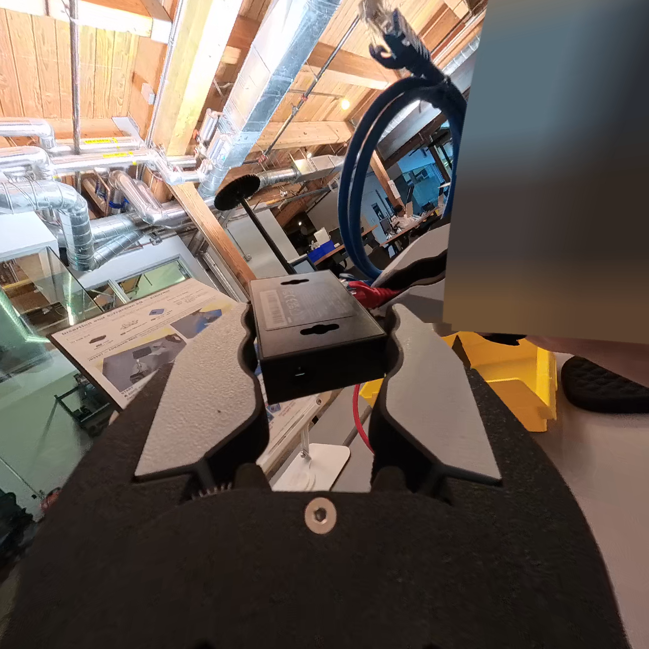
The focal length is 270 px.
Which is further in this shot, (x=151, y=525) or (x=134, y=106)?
(x=134, y=106)

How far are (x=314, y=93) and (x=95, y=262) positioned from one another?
4.03 m

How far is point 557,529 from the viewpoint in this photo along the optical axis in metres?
0.05

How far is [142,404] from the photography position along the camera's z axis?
7.5cm

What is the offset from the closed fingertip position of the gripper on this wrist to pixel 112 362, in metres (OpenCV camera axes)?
(-0.351, 0.071, 0.308)

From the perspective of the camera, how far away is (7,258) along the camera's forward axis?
204.9 cm

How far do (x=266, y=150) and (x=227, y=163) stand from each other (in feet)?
4.73

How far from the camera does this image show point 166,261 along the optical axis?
3981 millimetres

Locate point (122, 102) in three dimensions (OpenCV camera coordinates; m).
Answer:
(-1.973, -2.168, 2.661)

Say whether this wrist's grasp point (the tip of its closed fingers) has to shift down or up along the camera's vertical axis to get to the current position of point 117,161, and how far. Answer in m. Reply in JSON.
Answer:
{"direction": "up", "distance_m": 1.433}

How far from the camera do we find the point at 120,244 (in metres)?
3.21

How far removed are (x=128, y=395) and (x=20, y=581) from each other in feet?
1.49

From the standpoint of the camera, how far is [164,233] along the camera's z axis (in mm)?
3942

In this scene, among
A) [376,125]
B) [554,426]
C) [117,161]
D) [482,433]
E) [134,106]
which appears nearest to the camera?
[482,433]

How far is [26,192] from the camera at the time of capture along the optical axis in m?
2.00

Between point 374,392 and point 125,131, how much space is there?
3.75m

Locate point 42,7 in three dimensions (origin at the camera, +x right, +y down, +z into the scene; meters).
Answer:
(-1.611, -1.808, 1.555)

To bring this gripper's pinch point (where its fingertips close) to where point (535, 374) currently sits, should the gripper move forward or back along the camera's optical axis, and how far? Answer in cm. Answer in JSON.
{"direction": "forward", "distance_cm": 32.7}

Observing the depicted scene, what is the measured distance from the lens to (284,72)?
7.522ft

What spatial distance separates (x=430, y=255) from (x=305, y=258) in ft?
3.76

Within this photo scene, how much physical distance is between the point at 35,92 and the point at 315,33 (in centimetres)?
227.6

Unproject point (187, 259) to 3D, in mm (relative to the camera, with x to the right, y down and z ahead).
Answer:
(-2118, -1003, 4198)

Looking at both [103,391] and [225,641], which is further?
[103,391]

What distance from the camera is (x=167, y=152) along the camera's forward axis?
9.148 ft

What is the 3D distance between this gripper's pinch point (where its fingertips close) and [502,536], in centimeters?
11.0

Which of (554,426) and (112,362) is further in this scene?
(112,362)

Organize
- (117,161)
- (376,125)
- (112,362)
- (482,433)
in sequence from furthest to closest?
(117,161)
(112,362)
(376,125)
(482,433)
